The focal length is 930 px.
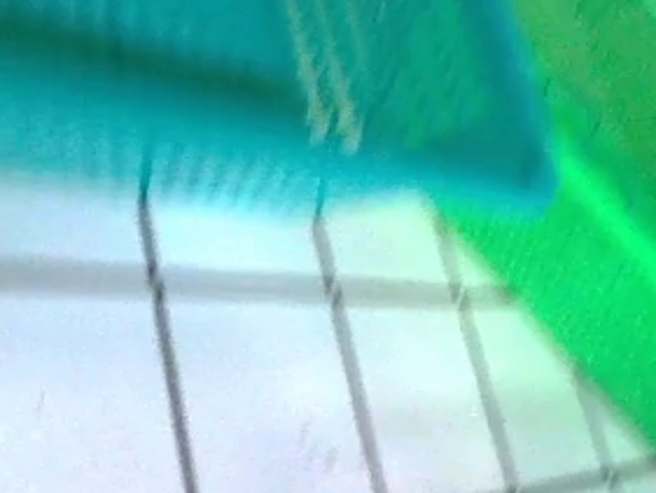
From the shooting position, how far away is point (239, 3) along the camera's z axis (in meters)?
0.428

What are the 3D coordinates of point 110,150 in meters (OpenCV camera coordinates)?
(-0.064, -0.028, 0.267)

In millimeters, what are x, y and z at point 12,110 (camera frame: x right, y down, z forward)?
(-66, -28, 185)

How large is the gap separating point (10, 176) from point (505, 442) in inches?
11.13

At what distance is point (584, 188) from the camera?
0.409 meters

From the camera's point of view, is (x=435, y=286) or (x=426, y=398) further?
(x=435, y=286)

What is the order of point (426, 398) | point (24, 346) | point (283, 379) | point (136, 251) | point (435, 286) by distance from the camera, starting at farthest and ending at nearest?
point (435, 286) → point (426, 398) → point (283, 379) → point (136, 251) → point (24, 346)

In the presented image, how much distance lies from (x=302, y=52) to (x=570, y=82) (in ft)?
0.955

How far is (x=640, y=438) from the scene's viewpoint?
577mm

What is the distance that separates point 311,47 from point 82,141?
188 mm

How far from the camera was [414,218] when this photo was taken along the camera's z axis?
0.482 metres

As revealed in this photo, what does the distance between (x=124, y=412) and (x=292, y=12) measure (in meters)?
0.212

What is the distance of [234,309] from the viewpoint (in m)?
0.362

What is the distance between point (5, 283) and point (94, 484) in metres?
0.070

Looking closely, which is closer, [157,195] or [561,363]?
[157,195]

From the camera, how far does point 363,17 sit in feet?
1.351

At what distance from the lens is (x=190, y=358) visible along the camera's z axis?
0.336m

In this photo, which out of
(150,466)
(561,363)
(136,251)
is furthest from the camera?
(561,363)

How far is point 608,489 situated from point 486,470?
0.113 m

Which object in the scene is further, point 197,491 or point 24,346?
point 197,491

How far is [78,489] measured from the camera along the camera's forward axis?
0.284m

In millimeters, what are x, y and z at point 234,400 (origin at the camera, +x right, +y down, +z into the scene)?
(-35, 57, 346)

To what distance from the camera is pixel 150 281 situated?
0.334 meters
